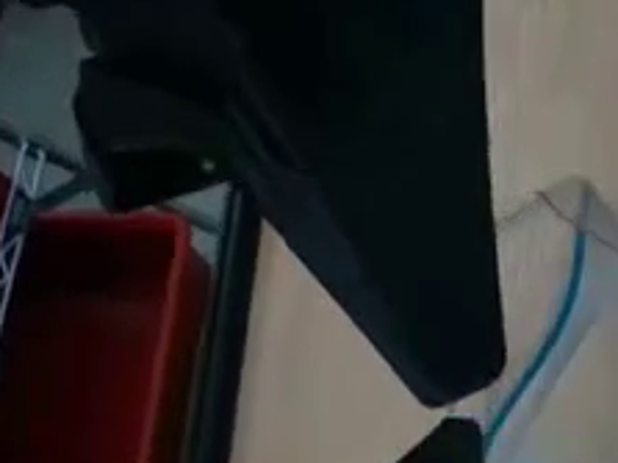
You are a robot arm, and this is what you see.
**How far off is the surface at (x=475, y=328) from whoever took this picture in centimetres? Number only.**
12.5

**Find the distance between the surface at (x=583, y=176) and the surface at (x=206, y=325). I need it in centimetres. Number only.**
28.5

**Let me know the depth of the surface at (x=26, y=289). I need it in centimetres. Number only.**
139.5

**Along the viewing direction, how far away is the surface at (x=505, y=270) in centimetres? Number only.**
45.2

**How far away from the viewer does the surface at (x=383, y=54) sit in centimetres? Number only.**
12.5

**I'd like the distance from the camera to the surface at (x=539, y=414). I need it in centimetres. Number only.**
40.3

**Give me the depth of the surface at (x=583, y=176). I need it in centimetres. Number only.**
43.6

